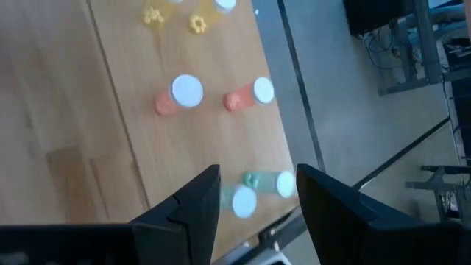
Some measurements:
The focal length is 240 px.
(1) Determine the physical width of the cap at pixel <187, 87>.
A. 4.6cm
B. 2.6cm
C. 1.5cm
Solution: B
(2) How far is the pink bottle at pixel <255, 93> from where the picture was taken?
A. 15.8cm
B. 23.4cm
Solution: B
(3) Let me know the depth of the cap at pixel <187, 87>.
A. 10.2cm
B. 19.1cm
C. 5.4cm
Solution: B
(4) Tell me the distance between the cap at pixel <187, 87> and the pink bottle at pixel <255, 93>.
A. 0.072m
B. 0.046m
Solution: A
